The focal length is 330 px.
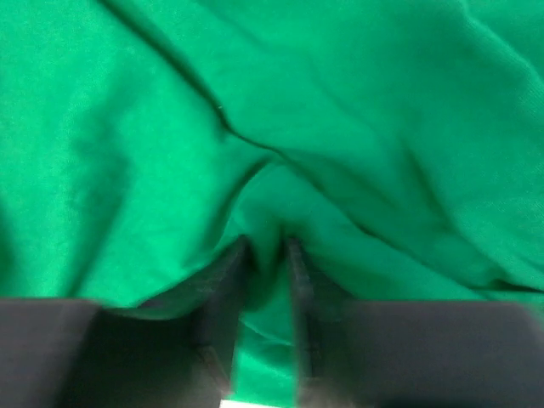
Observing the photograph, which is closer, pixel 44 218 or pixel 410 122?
pixel 410 122

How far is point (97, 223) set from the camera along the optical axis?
16.1 cm

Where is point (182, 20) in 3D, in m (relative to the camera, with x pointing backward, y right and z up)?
(-0.123, -0.036, 0.067)

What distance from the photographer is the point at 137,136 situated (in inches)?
5.50

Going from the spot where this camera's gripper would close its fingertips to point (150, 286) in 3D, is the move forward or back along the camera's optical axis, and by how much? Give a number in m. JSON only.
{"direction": "forward", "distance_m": 0.024}

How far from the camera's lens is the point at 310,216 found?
0.447 feet

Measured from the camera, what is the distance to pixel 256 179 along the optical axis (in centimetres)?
13.5

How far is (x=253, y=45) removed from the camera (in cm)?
12.6

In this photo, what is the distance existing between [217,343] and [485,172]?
4.33 inches

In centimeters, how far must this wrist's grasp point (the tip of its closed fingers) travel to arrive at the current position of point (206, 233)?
3.0

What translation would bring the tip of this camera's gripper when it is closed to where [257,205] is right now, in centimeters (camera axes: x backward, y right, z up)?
(1.2, -0.3, 1.8)

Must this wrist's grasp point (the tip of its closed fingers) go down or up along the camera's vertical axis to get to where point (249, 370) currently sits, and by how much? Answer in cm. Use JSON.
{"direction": "down", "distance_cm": 6.6}

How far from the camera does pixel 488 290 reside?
0.14 metres

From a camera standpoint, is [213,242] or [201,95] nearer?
[201,95]

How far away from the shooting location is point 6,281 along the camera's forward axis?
176 millimetres

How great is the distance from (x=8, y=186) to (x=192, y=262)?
0.09 meters

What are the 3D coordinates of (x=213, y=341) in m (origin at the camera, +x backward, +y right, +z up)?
(-0.078, -0.015, -0.033)

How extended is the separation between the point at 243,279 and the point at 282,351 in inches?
1.95

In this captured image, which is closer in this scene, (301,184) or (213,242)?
(301,184)

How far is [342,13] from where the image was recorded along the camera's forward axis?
11.7 cm

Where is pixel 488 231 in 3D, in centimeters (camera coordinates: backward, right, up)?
(-12.9, 8.1, -1.2)

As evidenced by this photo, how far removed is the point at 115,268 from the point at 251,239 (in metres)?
0.08

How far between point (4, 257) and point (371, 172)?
18.7 centimetres

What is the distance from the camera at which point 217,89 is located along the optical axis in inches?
5.08

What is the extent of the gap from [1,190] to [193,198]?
95 millimetres
